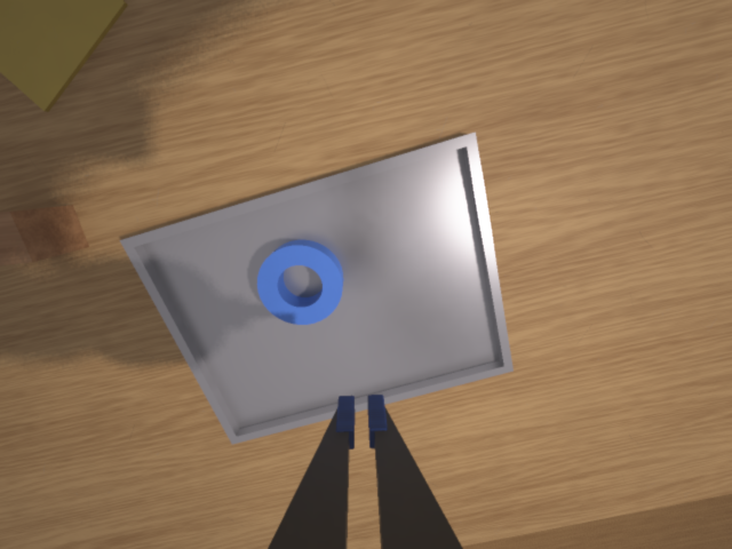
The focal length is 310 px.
**Tell me the distance between the point at <138, 367> and the tray at <384, 315>.
[A] 0.066 m [B] 0.213 m [C] 0.118 m**
B

**What's the z-distance of the point at <124, 129> from the camera?
[A] 0.204 m [B] 0.110 m**
A

**Work out which of the point at <114, 431> and the point at <518, 246> is closer to the camera.
[A] the point at <114, 431> [B] the point at <518, 246>**
B

**How far into the scene is the tray at <384, 315>, counting from the camera?
[A] 0.035 m [B] 0.067 m [C] 0.129 m [D] 0.249 m**
D

**For my depth test, please say which of the point at <84, 326> and the point at <627, 108> is the farther object.
[A] the point at <627, 108> [B] the point at <84, 326>**
B

**Give me the depth of the point at <138, 367>.
[A] 0.133 m [B] 0.260 m [C] 0.068 m [D] 0.035 m**
B

**Find the distance between the point at <229, 335> and the camera.
[A] 0.411 m [B] 0.250 m [C] 0.676 m**
B

